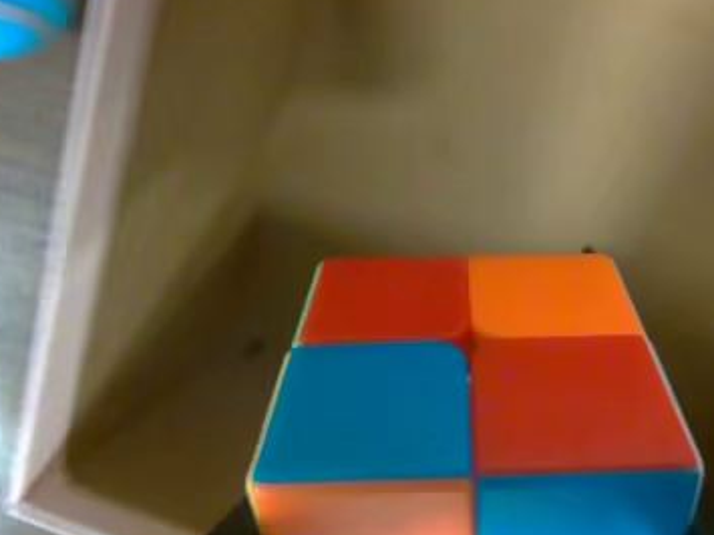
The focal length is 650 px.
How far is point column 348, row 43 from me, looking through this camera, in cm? 20.9 centimeters
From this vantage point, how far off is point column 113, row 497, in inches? 6.0 inches
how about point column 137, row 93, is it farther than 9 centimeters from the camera yes
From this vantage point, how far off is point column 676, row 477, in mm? 65 millimeters
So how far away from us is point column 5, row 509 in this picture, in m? 0.284 meters
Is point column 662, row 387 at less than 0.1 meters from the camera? yes
